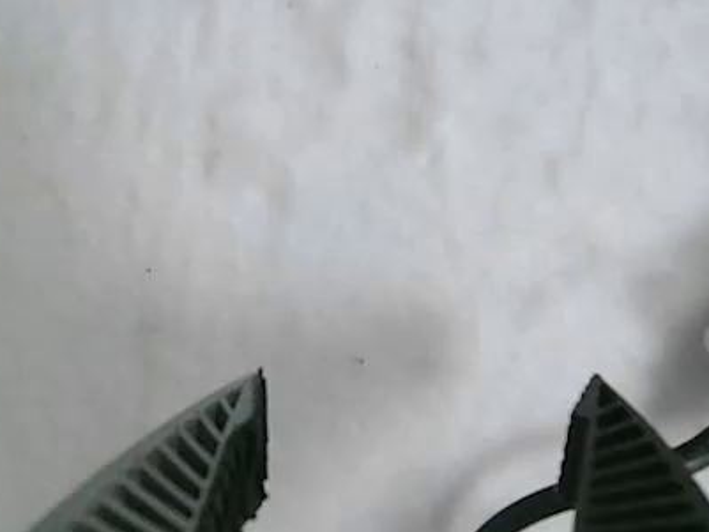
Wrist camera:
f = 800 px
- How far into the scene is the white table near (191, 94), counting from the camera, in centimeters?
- 17.1 cm.
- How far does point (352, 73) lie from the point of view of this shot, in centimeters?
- 16.6 cm.
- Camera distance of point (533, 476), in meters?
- 0.155 m.
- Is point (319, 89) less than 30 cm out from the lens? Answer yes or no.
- Yes.
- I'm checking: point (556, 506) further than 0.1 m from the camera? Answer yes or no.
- Yes.
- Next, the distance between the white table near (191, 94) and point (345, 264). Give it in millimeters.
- 51 mm.
